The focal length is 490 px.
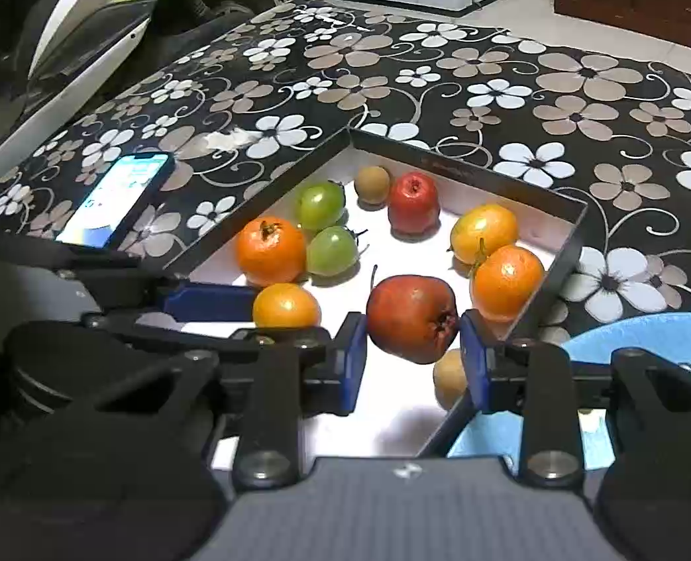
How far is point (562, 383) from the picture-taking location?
3.17 inches

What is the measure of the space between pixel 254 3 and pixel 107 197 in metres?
1.18

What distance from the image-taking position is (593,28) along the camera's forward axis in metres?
1.44

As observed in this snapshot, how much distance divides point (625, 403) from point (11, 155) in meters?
1.18

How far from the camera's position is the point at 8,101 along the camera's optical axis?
907 millimetres

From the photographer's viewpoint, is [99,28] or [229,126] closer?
[229,126]

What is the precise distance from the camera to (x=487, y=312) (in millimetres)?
228

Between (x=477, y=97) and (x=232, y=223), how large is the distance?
248 mm

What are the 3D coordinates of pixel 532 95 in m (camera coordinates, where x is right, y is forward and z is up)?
(0.163, 0.386, 0.160)

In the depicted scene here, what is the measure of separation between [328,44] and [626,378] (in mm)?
563

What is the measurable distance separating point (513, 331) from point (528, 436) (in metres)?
0.14

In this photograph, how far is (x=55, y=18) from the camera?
0.85 m

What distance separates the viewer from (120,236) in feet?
1.20

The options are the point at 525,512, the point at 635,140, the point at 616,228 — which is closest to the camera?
the point at 525,512

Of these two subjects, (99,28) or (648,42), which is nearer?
(99,28)

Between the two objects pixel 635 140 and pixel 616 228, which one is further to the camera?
pixel 635 140

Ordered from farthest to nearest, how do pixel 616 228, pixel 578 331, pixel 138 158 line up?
1. pixel 138 158
2. pixel 616 228
3. pixel 578 331

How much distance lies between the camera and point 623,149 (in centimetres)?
31.4

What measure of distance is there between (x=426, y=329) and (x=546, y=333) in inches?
4.93

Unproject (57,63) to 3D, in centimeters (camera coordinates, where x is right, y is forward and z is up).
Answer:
(-67.2, 89.9, 45.1)

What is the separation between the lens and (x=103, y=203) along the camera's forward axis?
0.39 metres

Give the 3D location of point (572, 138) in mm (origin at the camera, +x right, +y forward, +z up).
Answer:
(172, 335, 106)

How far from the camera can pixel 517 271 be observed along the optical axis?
21.8 cm
